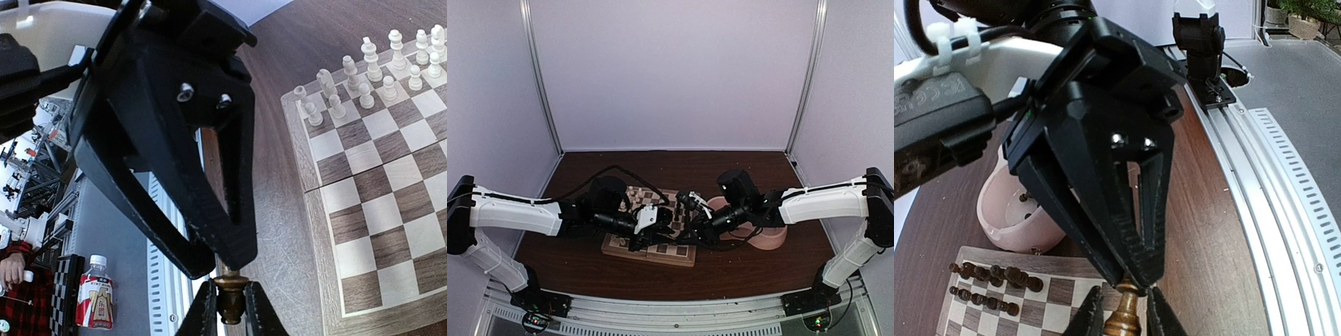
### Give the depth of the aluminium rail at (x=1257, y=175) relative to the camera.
about 28.3cm

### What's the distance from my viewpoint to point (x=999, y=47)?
about 6.8cm

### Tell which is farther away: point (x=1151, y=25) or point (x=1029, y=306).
point (x=1151, y=25)

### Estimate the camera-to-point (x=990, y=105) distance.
about 6.6cm

